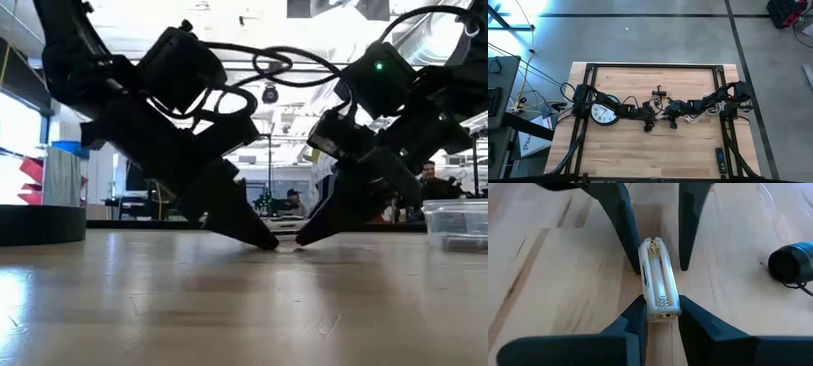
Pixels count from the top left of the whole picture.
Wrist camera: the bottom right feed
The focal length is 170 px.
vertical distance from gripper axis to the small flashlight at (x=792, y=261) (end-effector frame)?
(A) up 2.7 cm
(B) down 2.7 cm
A
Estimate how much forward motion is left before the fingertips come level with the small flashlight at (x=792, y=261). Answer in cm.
0.6 cm
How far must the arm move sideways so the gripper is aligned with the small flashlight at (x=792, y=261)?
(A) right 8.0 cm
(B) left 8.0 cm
A
